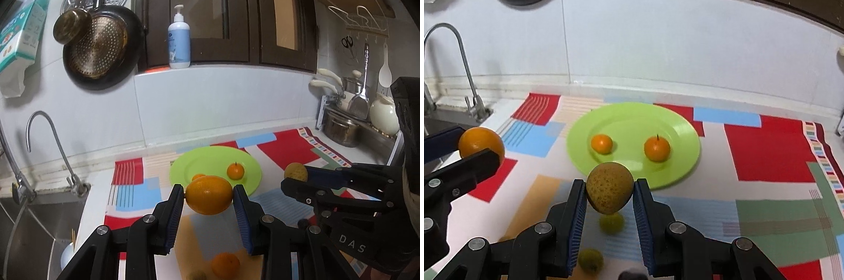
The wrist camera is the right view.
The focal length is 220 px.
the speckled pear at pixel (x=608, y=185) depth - 11.0 cm
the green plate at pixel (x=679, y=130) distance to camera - 38.4 cm
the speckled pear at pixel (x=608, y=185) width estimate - 2.7 cm
